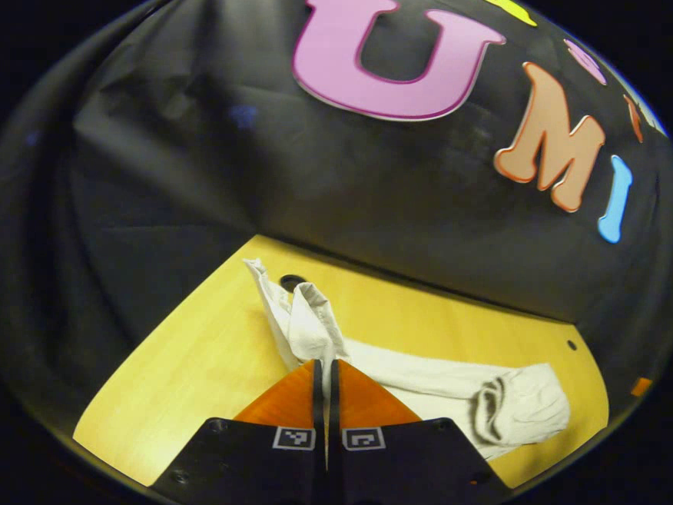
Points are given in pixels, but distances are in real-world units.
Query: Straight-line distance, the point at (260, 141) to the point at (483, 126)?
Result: 34.0 cm
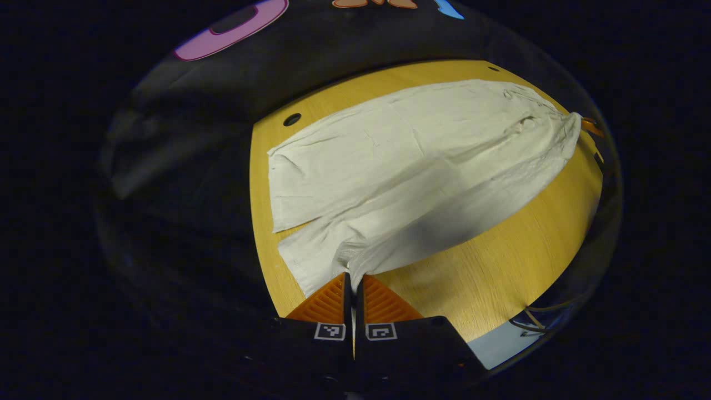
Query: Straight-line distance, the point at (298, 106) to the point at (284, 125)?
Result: 10.1 cm
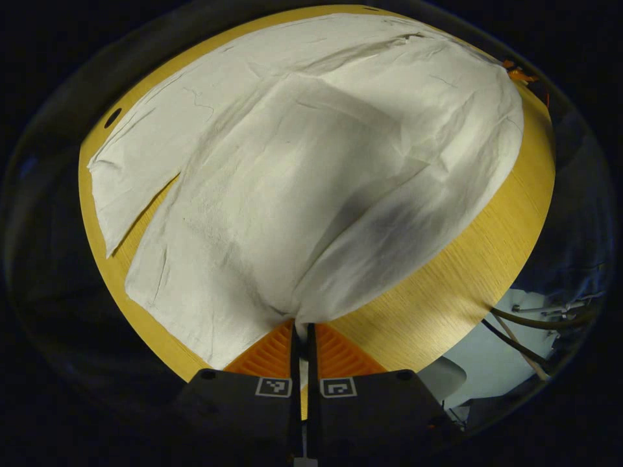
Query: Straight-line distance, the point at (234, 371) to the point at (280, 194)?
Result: 12.1 cm
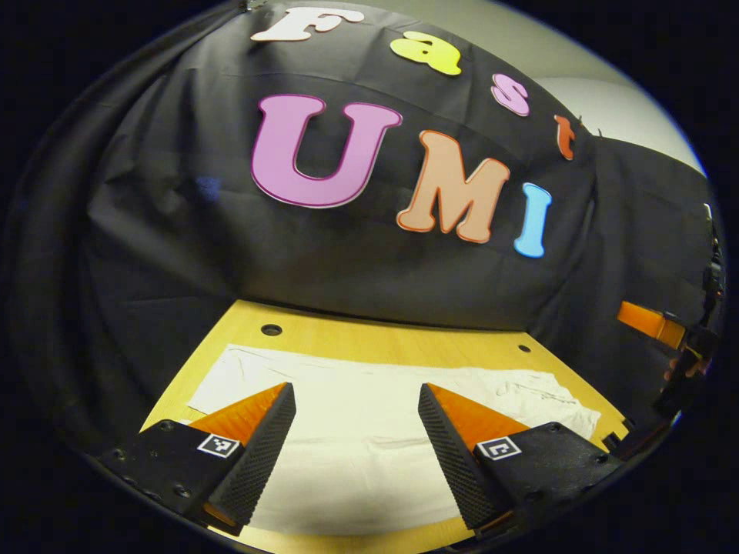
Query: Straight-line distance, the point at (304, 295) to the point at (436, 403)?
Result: 53.6 cm
